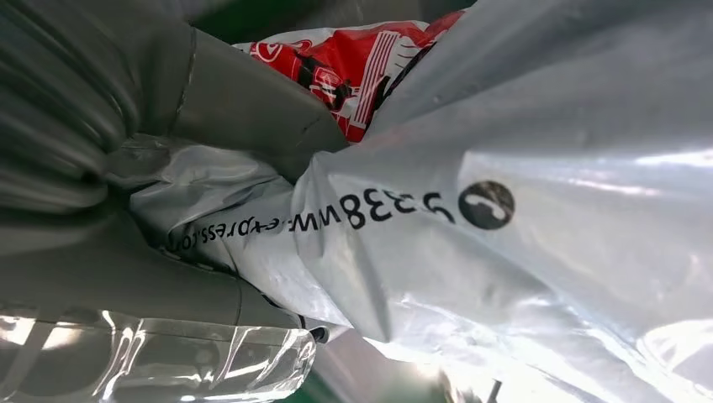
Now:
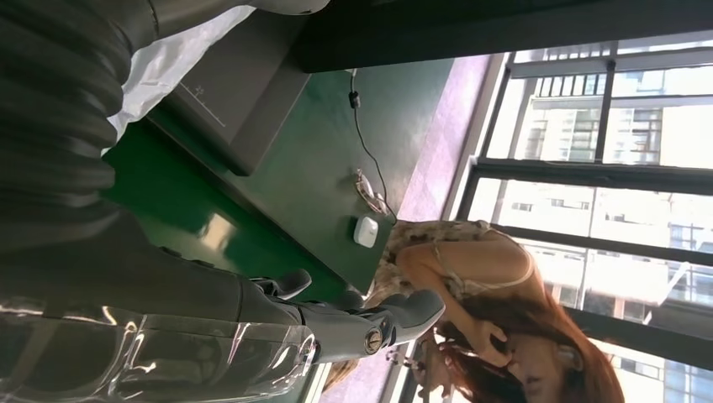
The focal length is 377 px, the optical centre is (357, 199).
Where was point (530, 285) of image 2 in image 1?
out of view
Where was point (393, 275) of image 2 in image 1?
out of view
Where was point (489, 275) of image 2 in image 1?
out of view
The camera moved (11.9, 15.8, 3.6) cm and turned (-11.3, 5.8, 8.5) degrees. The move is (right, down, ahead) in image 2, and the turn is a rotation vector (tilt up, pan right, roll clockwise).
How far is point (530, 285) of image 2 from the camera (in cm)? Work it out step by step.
In image 1: out of view, so can't triangulate
Depth by eye: about 88.4 cm
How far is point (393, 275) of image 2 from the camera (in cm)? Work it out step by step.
In image 1: out of view, so can't triangulate
Depth by eye: about 100.9 cm
